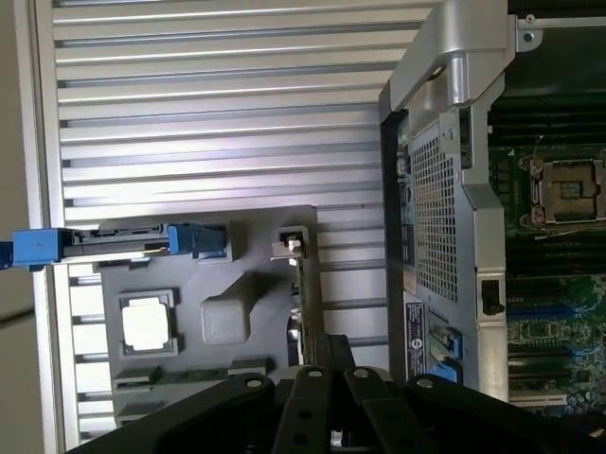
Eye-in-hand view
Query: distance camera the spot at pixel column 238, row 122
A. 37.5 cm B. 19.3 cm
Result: A.
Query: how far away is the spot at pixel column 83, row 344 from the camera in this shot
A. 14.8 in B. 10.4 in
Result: A.
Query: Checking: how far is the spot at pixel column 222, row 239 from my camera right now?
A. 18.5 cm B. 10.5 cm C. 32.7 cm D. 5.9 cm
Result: C.
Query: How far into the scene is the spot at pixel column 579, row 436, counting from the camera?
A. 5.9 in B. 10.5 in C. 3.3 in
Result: C.
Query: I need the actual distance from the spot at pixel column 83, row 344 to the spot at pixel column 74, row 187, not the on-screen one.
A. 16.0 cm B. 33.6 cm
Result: A.
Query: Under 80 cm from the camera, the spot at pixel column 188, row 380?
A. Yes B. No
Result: A.
